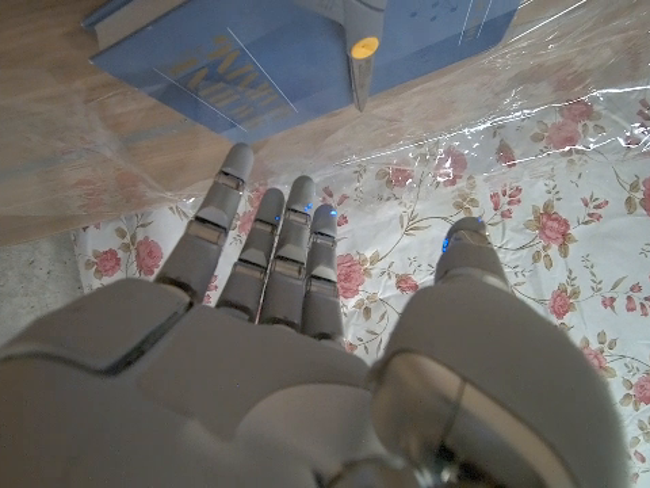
Please report the distance between the lens and point (53, 71). (Unit: m) Leave out the unit.
Answer:
0.179
What's the depth of point (409, 251) in this frame, in m? Leave out the unit.
Answer:
0.586
Could you work out the distance between point (111, 54) and point (461, 91), in m? Leave out the unit.
Answer:
0.356
Check if point (25, 117) is closer to camera than point (0, 327). Return a boolean.
Answer:
True
which is deeper point (111, 54) or point (14, 201)
Answer:
point (14, 201)
Straight-line distance, point (53, 71) to point (0, 327), in m? Leave out the unit.
Answer:
0.548
